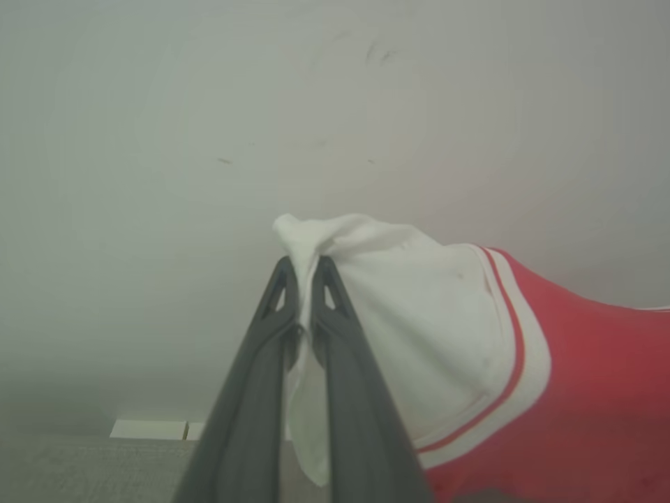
[request] Give me the depth of pixel <146, 379>. Tell me briefly.
[reply] Approximately 391 mm.
[request] Tell me how far into the scene pixel <40, 191> sits, measured from the camera. Answer in a sentence.
[reply] I'd estimate 275 mm.
[request] At what distance from the camera does pixel <447, 191> appear? Answer in a sentence.
[reply] It's 301 mm away.
[request] What depth would a depth sensor at the camera report for pixel <580, 281>? Tell me briefly.
[reply] Around 361 mm.
[request] What's the depth to pixel <109, 22>? Tell me briefly.
[reply] About 221 mm from the camera.
